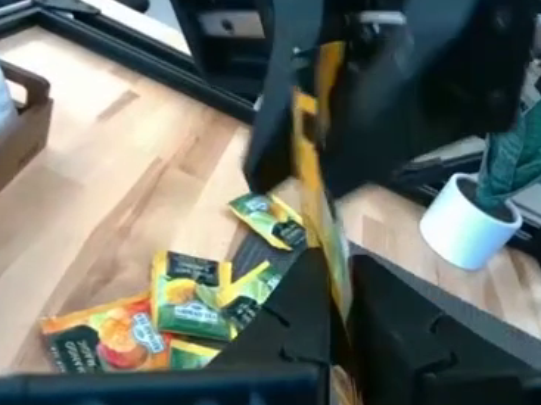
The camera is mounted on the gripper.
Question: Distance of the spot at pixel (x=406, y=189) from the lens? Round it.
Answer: 24 inches

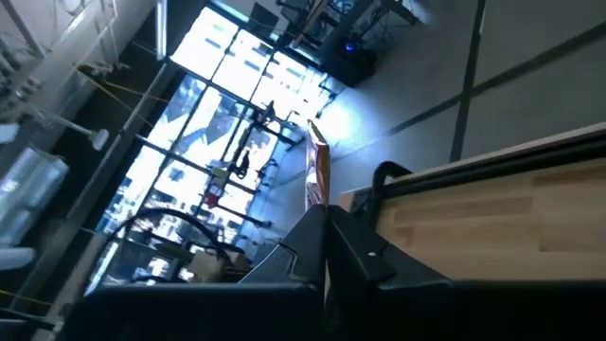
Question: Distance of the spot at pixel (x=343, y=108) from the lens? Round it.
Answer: 144 inches

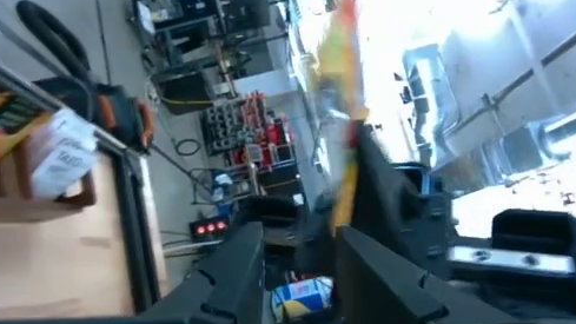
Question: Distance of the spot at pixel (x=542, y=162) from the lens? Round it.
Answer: 98 inches

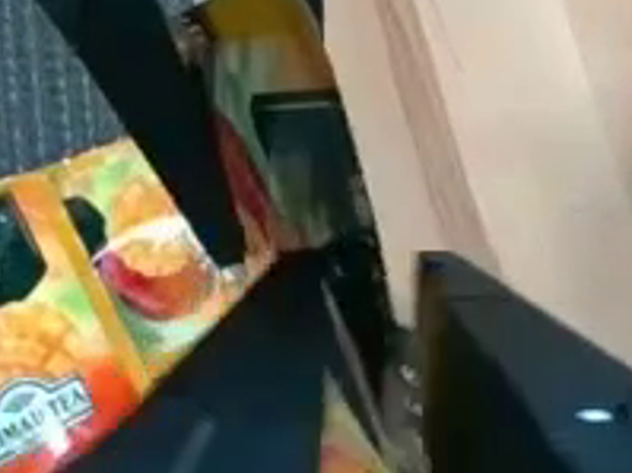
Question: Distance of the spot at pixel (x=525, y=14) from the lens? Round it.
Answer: 12 inches

